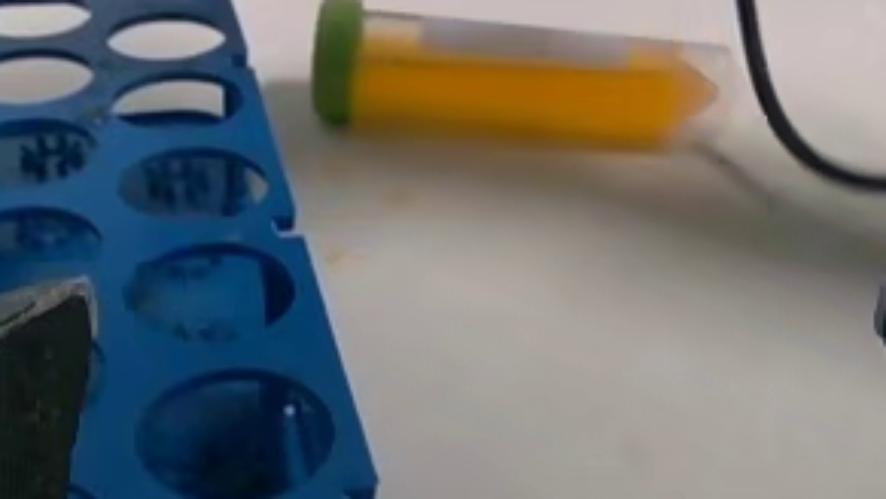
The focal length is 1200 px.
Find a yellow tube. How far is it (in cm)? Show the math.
Location: (388, 74)
Edge pixels: (315, 60), (704, 110)
Apparent size = sqrt((704 - 315)**2 + (110 - 60)**2) = 392 px
Actual size ~ 10.9 cm
Depth = focal length * actual size / apparent size = 1200 * 10.9 / 392 = 33.4 cm
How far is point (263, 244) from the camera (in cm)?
20.8
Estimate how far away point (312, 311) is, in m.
0.194
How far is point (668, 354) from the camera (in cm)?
25.7
